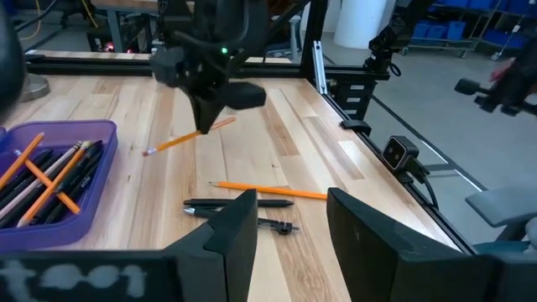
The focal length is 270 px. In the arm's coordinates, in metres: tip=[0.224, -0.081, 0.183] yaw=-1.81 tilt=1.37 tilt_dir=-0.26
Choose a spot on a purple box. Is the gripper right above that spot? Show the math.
Purple box: at (62, 233)
Going straight down, the gripper lands: below the image
Offset right in the image ≈ -0.205 m
Offset up in the image ≈ 0.107 m
Image right, in the arm's axes = (cos(yaw), sin(yaw)) = (cos(-1.81), sin(-1.81)) = (-0.237, -0.972)
Image up, in the arm's axes = (-sin(yaw), cos(yaw)) = (0.972, -0.237)
Move = offset right × image right + offset up × image up = -0.205 × (-0.237, -0.972) + 0.107 × (0.972, -0.237) = (0.153, 0.174) m
Goal = tip + move = (0.224, -0.081) + (0.153, 0.174) = (0.377, 0.093) m
Distance to move = √(0.153² + 0.174²) = 0.232 m
Lined up (within 0.02 m)? 0.232 ≥ 0.02, so no
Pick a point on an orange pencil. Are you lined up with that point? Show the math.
Orange pencil: at (226, 184)
Going straight down, the gripper lands: below the image
Offset right in the image ≈ -0.052 m
Offset up in the image ≈ 0.226 m
Image right, in the arm's axes = (cos(yaw), sin(yaw)) = (cos(-1.81), sin(-1.81)) = (-0.237, -0.972)
Image up, in the arm's axes = (-sin(yaw), cos(yaw)) = (0.972, -0.237)
Move = offset right × image right + offset up × image up = -0.052 × (-0.237, -0.972) + 0.226 × (0.972, -0.237) = (0.232, -0.003) m
Goal = tip + move = (0.224, -0.081) + (0.232, -0.003) = (0.456, -0.084) m
Distance to move = √(0.232² + (-0.003)²) = 0.232 m
Lined up (within 0.02 m)? 0.232 ≥ 0.02, so no
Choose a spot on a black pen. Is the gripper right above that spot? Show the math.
Black pen: at (94, 149)
Going straight down, the gripper lands: below the image
Offset right in the image ≈ -0.256 m
Offset up in the image ≈ 0.262 m
Image right, in the arm's axes = (cos(yaw), sin(yaw)) = (cos(-1.81), sin(-1.81)) = (-0.237, -0.972)
Image up, in the arm's axes = (-sin(yaw), cos(yaw)) = (0.972, -0.237)
Move = offset right × image right + offset up × image up = -0.256 × (-0.237, -0.972) + 0.262 × (0.972, -0.237) = (0.315, 0.187) m
Goal = tip + move = (0.224, -0.081) + (0.315, 0.187) = (0.539, 0.106) m
Distance to move = √(0.315² + 0.187²) = 0.366 m
Lined up (within 0.02 m)? 0.366 ≥ 0.02, so no
